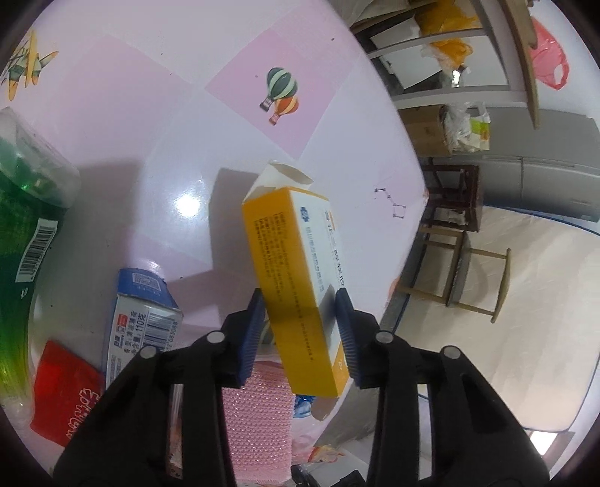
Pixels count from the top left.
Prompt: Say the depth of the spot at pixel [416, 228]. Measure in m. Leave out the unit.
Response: 0.361

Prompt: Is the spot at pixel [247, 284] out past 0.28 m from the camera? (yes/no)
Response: no

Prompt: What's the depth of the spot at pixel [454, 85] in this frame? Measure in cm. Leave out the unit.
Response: 91.4

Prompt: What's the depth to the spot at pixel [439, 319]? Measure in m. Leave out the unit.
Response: 1.288

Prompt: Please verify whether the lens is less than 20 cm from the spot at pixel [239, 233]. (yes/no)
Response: yes

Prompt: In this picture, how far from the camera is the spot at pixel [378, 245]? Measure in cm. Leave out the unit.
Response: 28.6

